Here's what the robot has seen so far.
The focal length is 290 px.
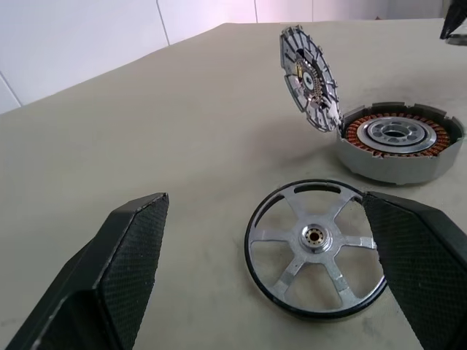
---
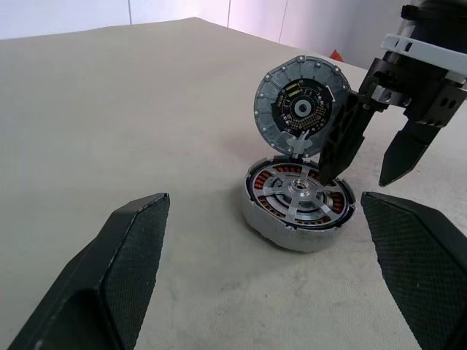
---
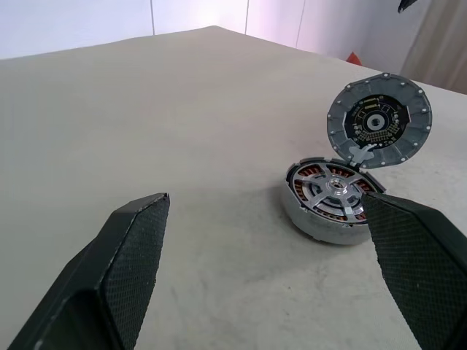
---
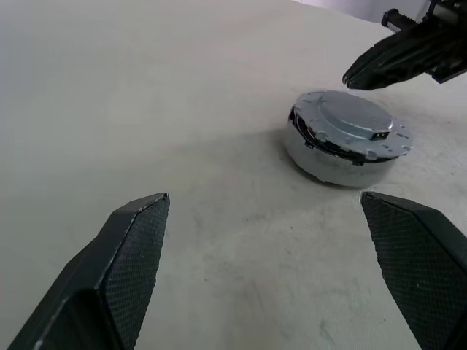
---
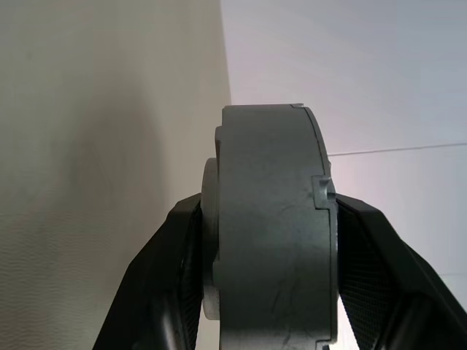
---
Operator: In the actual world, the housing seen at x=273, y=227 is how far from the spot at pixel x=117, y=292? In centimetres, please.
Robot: 3.8
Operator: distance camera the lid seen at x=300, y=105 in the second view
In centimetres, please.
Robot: 23.5
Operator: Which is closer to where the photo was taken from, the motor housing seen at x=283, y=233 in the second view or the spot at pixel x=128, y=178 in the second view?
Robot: motor housing seen at x=283, y=233 in the second view
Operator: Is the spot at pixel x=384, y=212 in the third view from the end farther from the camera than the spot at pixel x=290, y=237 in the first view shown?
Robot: nope
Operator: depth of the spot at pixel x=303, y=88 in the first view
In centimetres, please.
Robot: 22.2
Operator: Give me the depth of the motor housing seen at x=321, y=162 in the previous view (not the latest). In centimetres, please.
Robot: 21.5
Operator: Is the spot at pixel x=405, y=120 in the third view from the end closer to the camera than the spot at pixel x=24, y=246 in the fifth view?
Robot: nope
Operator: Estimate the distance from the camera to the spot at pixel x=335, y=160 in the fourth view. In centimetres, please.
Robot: 20.9
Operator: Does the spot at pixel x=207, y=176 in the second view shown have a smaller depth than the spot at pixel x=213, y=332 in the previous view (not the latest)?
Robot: nope
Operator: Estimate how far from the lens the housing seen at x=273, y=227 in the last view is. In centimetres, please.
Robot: 6.9
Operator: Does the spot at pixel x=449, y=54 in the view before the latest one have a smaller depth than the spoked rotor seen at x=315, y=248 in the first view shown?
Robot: nope
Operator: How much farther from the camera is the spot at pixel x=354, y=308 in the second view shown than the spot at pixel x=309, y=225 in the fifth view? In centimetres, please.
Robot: 12.0
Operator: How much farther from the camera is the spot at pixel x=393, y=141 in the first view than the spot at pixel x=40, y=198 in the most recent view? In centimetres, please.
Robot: 12.1
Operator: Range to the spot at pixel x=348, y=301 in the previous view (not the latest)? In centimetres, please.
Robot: 16.1
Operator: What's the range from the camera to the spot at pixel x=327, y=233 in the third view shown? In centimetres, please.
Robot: 22.2
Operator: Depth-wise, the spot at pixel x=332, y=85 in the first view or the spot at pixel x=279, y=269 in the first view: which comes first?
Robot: spot at pixel x=279, y=269 in the first view
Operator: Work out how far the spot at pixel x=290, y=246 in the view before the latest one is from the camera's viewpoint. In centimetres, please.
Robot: 18.5
